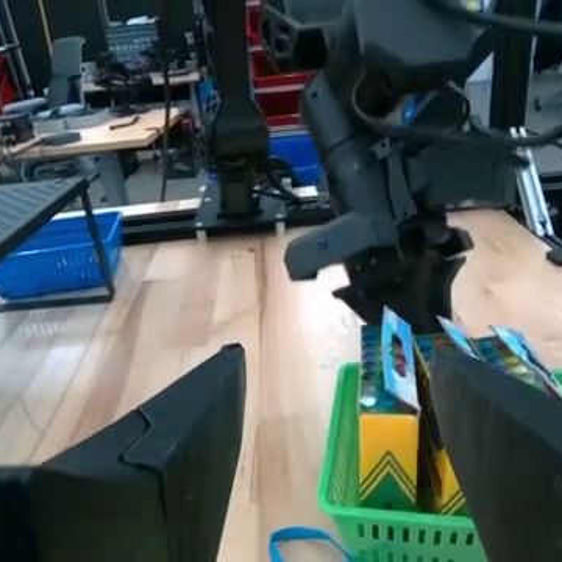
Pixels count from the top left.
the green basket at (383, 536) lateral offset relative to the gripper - right 30 millimeters
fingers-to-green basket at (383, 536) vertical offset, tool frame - down 132 millimeters
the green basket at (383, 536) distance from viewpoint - 231 millimeters
